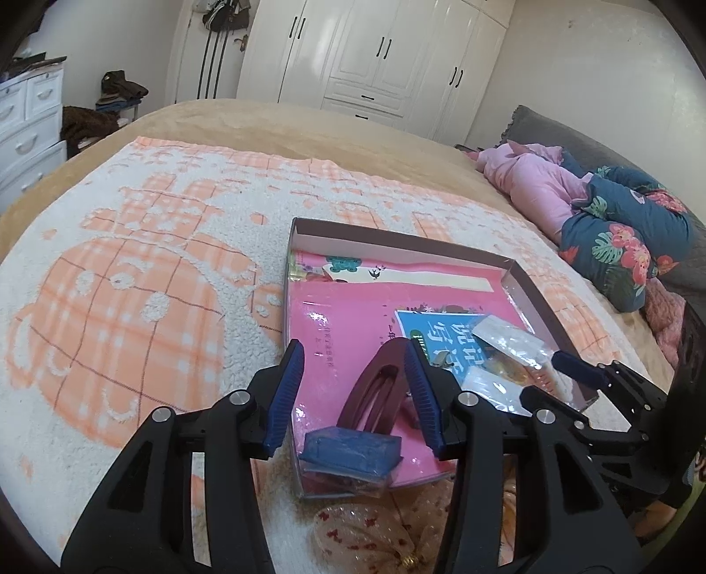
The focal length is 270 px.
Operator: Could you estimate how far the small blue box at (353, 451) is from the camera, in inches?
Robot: 4.1 inches or so.
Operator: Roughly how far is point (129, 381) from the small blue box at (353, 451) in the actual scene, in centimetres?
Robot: Straight line: 14.6 centimetres.
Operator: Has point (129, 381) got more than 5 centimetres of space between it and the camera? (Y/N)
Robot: Y
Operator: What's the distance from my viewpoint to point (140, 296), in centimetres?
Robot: Approximately 16.7 centimetres.
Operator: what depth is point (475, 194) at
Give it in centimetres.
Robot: Approximately 73.4 centimetres.
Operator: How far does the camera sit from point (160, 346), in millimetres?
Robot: 148 millimetres from the camera.
